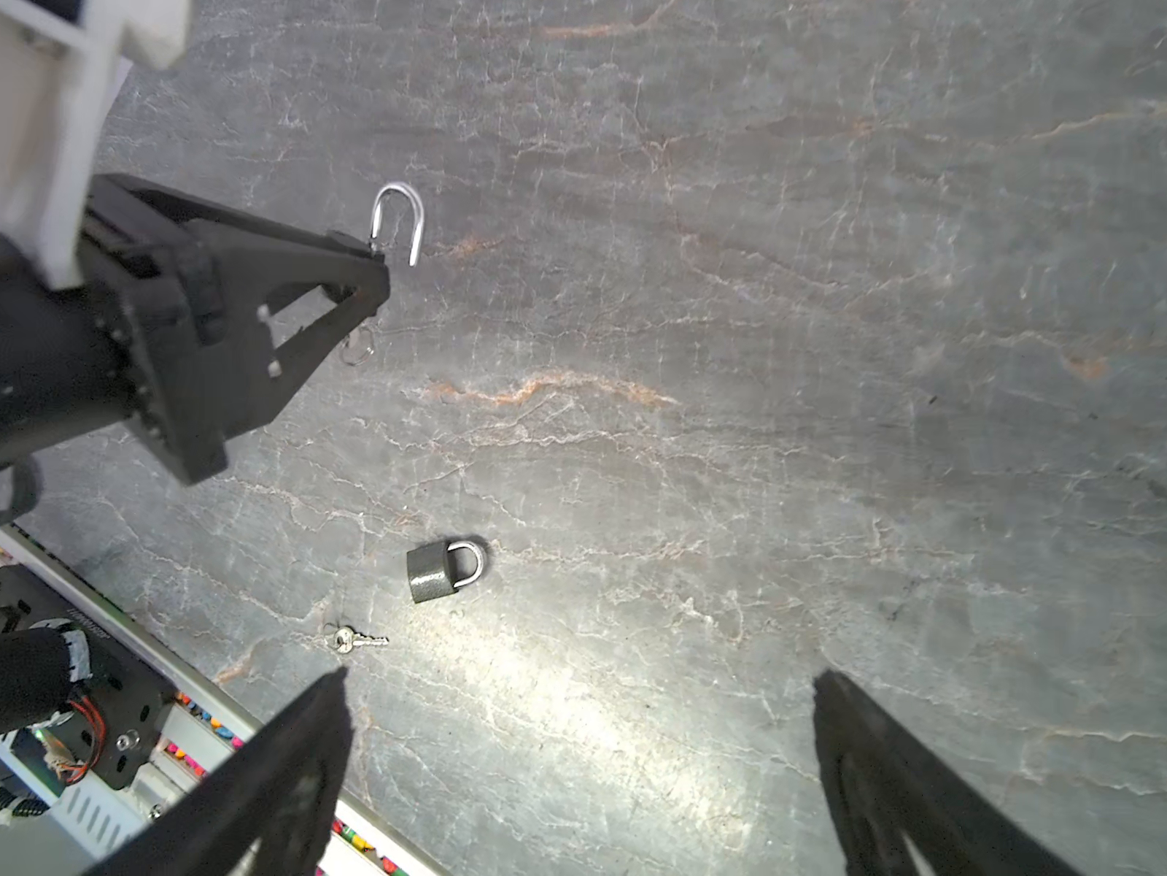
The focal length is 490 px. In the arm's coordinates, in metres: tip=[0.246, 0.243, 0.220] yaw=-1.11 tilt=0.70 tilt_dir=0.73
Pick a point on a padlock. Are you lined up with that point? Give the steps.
Padlock: at (434, 582)
Spot straight below the gripper: (654, 583)
Error right in the image ~ -0.138 m
Error up in the image ~ 0.001 m
Image right, in the arm's axes = (cos(yaw), sin(yaw)) = (cos(-1.11), sin(-1.11)) = (0.445, -0.896)
Image up, in the arm's axes = (-sin(yaw), cos(yaw)) = (0.896, 0.445)
Move = error right * image right + error up * image up = -0.138 * (0.445, -0.896) + 0.001 * (0.896, 0.445) = (-0.061, 0.124) m
Goal = tip + move = (0.246, 0.243) + (-0.061, 0.124) = (0.185, 0.367) m
Length of the move = sqrt((-0.061)**2 + 0.124**2) = 0.138 m
Lined up (within 0.02 m)? 0.138 >= 0.02, so no
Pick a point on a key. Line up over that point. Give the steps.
Key: at (346, 640)
Spot straight below the gripper: (654, 583)
Error right in the image ~ -0.209 m
Error up in the image ~ -0.038 m
Image right, in the arm's axes = (cos(yaw), sin(yaw)) = (cos(-1.11), sin(-1.11)) = (0.445, -0.896)
Image up, in the arm's axes = (-sin(yaw), cos(yaw)) = (0.896, 0.445)
Move = error right * image right + error up * image up = -0.209 * (0.445, -0.896) + (-0.038) * (0.896, 0.445) = (-0.127, 0.170) m
Goal = tip + move = (0.246, 0.243) + (-0.127, 0.170) = (0.119, 0.413) m
Length of the move = sqrt((-0.127)**2 + 0.170**2) = 0.212 m
Lined up to begin with (within 0.02 m)? 0.212 >= 0.02, so no
